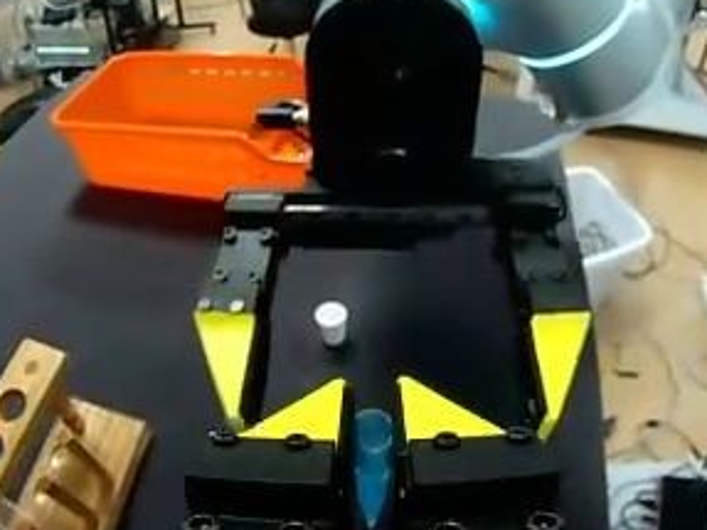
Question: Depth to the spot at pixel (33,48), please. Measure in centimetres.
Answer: 229.7 cm

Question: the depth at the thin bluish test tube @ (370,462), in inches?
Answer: 3.9 in

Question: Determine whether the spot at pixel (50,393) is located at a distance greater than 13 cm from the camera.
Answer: yes

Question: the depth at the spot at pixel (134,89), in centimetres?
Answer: 55.1 cm

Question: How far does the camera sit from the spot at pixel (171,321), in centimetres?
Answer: 39.4 cm

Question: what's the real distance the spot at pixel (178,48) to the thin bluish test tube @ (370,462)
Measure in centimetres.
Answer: 283.2 cm

